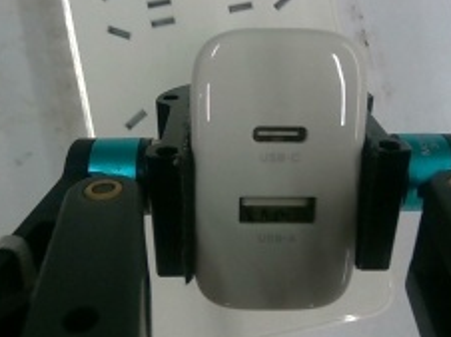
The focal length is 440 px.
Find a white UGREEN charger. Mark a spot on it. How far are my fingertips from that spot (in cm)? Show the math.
Where the fingertips would meet: pixel (259, 168), depth: about 11.2 cm
White UGREEN charger: pixel (280, 86), depth: about 8.7 cm
Ahead = object depth - fingertip depth = 8.7 - 11.2 = -2.5 cm
Right of the fingertips: about 0.2 cm
Down from the fingertips: about -1.8 cm
Straight-line distance = sqrt(ahead^2 + right^2 + down^2) = sqrt((-2.5)^2 + 0.2^2 + (-1.8)^2) = 3.1 cm
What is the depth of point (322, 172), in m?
0.09
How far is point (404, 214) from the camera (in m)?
0.17
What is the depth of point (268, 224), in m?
0.09
